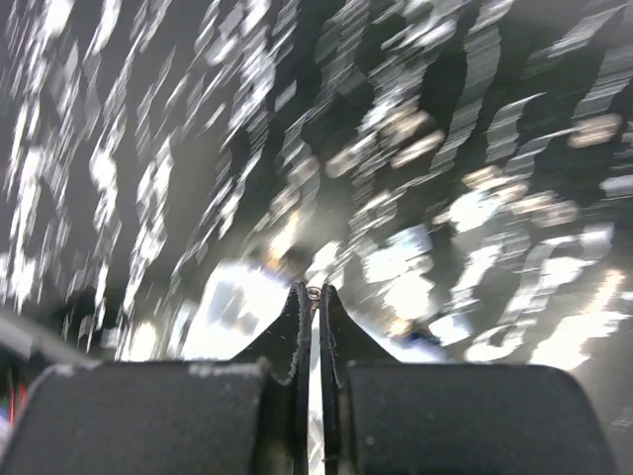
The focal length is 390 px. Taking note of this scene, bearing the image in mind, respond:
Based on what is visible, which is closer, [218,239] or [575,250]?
[575,250]

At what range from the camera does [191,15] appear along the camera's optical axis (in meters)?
0.288

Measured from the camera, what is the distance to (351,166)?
274 millimetres

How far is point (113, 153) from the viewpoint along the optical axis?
33.1 centimetres

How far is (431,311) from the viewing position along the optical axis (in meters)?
0.277

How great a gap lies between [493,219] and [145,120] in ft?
0.909

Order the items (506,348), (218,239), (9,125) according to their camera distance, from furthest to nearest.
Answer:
1. (9,125)
2. (218,239)
3. (506,348)

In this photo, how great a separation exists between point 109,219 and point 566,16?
1.217 feet

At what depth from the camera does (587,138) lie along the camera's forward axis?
0.757 feet

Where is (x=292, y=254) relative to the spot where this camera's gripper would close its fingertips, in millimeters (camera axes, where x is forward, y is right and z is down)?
(151, -20, -9)

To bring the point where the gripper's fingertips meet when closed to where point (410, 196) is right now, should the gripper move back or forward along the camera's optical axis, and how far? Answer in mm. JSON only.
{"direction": "forward", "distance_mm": 117}

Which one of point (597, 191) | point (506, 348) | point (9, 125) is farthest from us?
point (9, 125)

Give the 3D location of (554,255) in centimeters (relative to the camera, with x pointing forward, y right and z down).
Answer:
(24.8, 15.1, 0.9)

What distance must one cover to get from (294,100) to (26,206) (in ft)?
0.951

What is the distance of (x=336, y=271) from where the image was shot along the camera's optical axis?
11.48 inches

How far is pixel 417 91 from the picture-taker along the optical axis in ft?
0.831

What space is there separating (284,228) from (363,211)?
0.206 ft

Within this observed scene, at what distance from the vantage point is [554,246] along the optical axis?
247 mm

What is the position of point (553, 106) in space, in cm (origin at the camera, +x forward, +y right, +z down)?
(23.3, 14.2, -8.2)

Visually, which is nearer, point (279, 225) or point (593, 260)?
point (593, 260)

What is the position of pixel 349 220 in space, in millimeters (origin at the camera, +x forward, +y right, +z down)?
(282, 21, -16)

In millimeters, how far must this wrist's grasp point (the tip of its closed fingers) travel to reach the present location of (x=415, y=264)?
141

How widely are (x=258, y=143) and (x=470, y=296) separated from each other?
18.8cm

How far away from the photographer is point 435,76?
249mm

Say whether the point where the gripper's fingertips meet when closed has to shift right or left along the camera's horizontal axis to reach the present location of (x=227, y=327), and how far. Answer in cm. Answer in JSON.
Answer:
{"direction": "left", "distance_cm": 6.9}

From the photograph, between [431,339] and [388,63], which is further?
[431,339]

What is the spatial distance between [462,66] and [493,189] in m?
0.080
